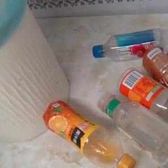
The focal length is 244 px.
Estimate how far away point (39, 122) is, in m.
0.511
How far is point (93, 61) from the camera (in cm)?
61.7
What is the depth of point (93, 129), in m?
0.422
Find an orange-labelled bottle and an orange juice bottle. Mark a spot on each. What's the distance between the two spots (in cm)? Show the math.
Orange-labelled bottle: pixel (148, 93), depth ≈ 43.3 cm
Orange juice bottle: pixel (89, 135), depth ≈ 41.9 cm
Gap across the image ≈ 12.7 cm
Depth gap = 43.3 - 41.9 = 1.4 cm
Straight-line distance = √(gap across the image² + depth gap²) = √(12.7² + 1.4²) = 12.8 cm
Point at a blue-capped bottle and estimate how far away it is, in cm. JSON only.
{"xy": [126, 45], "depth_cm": 53.7}
